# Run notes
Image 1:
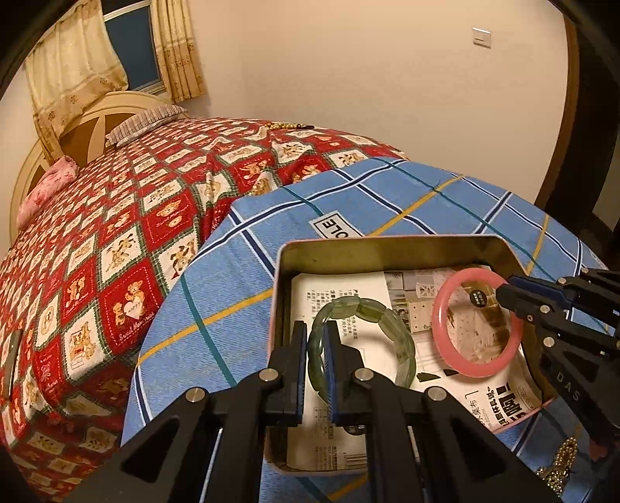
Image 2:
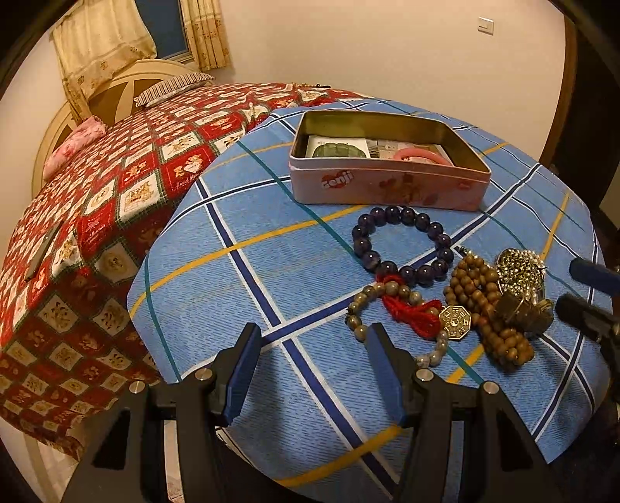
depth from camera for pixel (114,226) 26.4 centimeters
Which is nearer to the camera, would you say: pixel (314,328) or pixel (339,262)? pixel (314,328)
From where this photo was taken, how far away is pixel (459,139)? 21.8 centimeters
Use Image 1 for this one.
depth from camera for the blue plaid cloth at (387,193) 27.3 centimeters
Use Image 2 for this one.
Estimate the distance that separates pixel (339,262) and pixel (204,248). 10.5 centimeters
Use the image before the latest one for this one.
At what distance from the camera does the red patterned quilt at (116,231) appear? 28.3 centimeters
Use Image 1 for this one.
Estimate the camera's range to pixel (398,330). 12.1 centimeters
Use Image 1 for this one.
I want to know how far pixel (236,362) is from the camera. 15.3 centimeters
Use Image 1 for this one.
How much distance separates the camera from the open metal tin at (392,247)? 17.6 centimeters
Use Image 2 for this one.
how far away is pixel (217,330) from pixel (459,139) 31.5 centimeters
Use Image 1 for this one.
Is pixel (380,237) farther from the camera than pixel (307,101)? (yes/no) no
